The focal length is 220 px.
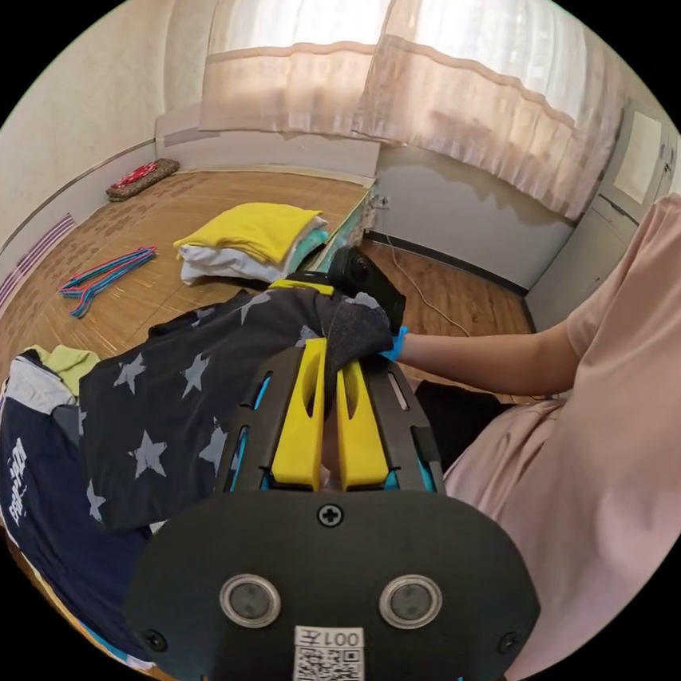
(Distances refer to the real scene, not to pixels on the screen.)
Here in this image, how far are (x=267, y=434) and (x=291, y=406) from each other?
1.4cm

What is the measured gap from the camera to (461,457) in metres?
0.230

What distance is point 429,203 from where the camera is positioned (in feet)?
4.322

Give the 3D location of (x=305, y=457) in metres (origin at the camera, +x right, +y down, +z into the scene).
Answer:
(-0.011, 0.037, 0.065)

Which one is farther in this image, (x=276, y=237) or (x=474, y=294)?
(x=474, y=294)

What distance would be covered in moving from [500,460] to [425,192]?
160.5 cm

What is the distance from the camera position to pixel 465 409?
291mm

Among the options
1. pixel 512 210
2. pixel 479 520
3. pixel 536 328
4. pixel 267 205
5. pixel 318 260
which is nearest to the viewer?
pixel 479 520

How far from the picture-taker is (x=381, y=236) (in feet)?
5.259

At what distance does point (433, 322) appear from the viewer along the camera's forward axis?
1257 millimetres

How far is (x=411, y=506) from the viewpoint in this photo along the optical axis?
47 mm

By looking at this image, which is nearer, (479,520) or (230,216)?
(479,520)

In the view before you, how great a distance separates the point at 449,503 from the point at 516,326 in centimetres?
186.6

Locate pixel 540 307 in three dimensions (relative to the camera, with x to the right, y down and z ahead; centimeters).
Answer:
(159.3, -26.4, 134.9)

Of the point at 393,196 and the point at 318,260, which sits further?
the point at 393,196

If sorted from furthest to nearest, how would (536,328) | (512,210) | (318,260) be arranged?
(536,328) → (512,210) → (318,260)

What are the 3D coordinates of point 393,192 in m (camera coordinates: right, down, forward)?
(0.359, -1.012, 1.315)

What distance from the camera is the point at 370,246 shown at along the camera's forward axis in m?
1.606

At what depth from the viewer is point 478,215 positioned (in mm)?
1267

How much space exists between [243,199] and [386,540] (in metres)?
1.122

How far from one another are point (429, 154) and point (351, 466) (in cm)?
164.3

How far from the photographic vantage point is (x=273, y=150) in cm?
107.4

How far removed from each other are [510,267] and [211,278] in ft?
6.625
